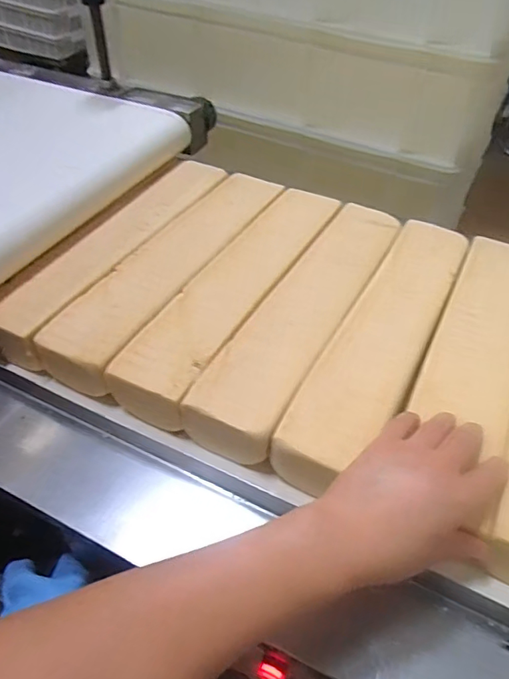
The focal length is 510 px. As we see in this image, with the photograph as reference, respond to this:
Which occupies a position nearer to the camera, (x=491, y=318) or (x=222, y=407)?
(x=222, y=407)

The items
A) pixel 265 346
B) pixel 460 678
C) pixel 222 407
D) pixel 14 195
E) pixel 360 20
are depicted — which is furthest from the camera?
pixel 14 195

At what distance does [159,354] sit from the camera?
0.447 meters

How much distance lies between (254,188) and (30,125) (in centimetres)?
78.6

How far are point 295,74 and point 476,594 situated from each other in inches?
27.66

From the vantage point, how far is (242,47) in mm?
770

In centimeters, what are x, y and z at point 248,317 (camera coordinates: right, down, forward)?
(-0.6, -2.0, 47.8)

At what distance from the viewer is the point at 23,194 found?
1.255 m

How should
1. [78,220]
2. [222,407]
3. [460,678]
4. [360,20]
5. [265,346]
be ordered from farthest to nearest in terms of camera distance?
[360,20] > [78,220] > [265,346] > [222,407] > [460,678]

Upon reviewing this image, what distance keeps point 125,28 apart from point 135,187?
1.343 ft

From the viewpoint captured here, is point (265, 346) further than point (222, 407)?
Yes

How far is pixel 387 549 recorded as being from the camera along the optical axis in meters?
0.287

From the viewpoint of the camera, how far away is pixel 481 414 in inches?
16.11

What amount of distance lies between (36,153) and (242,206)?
2.605 ft

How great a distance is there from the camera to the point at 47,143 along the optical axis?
1.208 metres

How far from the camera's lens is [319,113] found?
0.767 m

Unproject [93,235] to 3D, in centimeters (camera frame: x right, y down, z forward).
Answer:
(-17.9, -11.5, 57.3)

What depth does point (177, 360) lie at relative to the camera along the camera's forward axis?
0.441 metres

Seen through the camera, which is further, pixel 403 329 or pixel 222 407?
pixel 403 329

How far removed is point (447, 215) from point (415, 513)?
2.165ft

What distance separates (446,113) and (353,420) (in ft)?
1.534

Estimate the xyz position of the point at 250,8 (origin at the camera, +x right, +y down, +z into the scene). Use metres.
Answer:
(-0.005, -0.467, 0.724)

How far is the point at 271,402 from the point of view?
0.408 metres
